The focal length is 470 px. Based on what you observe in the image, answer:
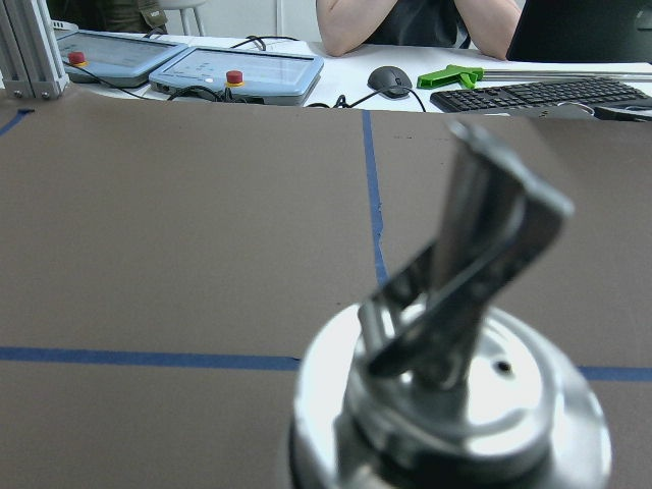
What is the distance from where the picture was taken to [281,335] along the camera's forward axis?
11.89 inches

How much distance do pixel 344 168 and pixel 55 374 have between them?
31.2 centimetres

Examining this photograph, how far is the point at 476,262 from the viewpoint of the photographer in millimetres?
147

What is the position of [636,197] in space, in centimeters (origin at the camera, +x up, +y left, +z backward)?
(4.5, -30.4, -46.2)

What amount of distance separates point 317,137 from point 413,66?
2.104 ft

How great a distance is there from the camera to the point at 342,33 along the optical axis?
3.580 feet

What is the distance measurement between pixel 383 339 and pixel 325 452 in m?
0.044

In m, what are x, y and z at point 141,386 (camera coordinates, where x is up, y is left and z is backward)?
(-0.082, 0.106, -0.268)

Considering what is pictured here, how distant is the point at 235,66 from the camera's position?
932mm

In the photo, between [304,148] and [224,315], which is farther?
[304,148]

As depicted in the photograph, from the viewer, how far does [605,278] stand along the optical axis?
0.362 meters

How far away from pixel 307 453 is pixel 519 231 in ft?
0.341

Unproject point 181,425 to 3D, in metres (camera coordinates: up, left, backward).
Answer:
(-0.097, 0.077, -0.250)

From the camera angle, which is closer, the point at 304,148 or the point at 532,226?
the point at 532,226

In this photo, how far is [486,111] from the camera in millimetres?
833

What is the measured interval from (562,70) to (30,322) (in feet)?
3.713

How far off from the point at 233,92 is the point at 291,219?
50.1 cm

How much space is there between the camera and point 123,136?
51.6 cm

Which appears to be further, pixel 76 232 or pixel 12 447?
pixel 76 232

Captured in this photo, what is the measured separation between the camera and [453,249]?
0.155m

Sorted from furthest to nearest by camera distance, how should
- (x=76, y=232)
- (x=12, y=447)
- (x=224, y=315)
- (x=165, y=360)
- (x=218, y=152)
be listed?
1. (x=218, y=152)
2. (x=76, y=232)
3. (x=224, y=315)
4. (x=165, y=360)
5. (x=12, y=447)

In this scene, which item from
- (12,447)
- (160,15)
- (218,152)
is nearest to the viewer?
(12,447)

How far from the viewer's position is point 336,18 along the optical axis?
1082 mm
